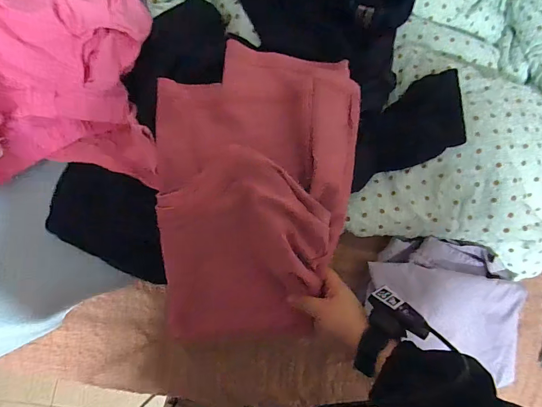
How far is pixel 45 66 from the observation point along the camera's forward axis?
0.43 metres

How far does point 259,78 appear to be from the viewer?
418mm

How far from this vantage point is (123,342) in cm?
54.6

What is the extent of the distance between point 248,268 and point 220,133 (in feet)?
0.60

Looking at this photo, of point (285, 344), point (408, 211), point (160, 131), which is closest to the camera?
point (160, 131)

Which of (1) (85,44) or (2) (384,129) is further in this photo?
(2) (384,129)

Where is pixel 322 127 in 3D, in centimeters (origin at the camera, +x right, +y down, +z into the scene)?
(6.3, -9.1, 41.8)

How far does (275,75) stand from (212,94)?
0.08 meters

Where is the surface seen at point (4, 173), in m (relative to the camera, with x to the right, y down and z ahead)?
(-0.316, -0.036, 0.427)

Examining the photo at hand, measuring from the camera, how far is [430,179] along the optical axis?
19.89 inches

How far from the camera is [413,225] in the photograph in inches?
20.35

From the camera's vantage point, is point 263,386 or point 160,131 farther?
point 263,386

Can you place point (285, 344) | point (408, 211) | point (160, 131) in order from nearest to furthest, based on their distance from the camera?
point (160, 131) → point (408, 211) → point (285, 344)

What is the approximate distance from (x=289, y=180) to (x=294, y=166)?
25 mm

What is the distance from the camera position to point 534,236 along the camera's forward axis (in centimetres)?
49.2

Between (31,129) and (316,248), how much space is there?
0.38 metres

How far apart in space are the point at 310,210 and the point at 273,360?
0.905 ft

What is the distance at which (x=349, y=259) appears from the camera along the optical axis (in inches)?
22.65

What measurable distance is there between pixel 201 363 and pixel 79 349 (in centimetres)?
18.7

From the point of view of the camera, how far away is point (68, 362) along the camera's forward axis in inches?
21.58

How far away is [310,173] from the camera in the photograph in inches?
16.63

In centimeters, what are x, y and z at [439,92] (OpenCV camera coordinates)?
(24.1, -15.8, 49.3)

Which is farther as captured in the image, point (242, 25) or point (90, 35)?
point (242, 25)
